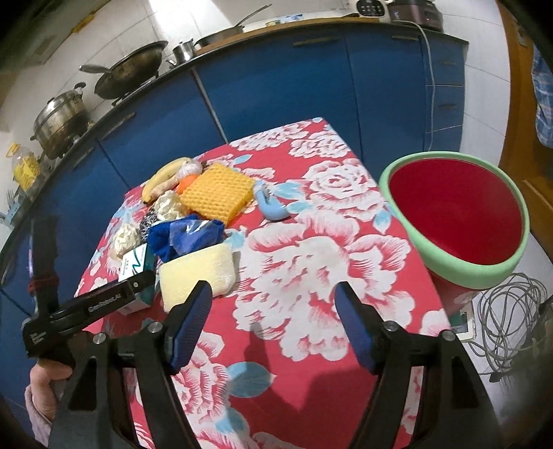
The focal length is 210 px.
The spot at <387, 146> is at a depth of 75cm.
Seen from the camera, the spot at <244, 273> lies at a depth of 21cm.
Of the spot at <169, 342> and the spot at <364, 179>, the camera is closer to the spot at <169, 342>.
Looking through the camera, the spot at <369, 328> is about 7cm away.
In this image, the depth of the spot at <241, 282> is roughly 20cm.
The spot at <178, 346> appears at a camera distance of 7cm.
